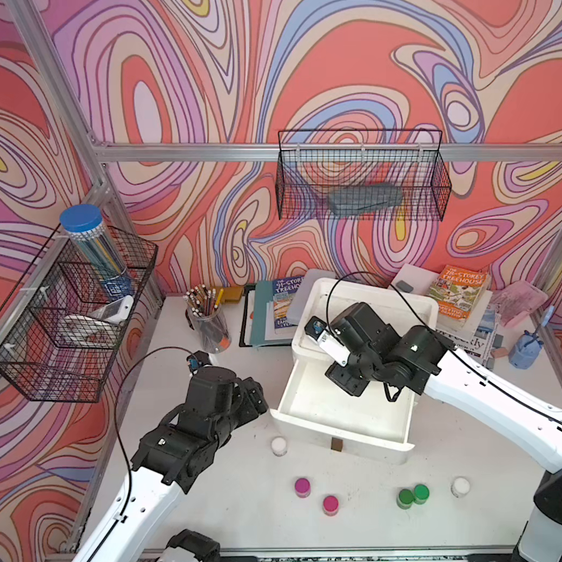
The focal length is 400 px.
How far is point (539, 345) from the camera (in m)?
0.996
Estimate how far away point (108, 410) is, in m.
0.998
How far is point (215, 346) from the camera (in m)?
1.079
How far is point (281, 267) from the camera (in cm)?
119.2
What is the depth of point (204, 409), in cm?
54.7
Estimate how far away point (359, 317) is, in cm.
56.1
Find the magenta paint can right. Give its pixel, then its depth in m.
(330, 504), 0.809 m
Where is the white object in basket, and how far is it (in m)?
(113, 312), 0.738 m
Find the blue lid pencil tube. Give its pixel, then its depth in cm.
(84, 222), 70.2 cm
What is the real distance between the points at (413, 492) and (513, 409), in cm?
43.2
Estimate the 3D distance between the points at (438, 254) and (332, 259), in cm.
31.0
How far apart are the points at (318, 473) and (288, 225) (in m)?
0.645
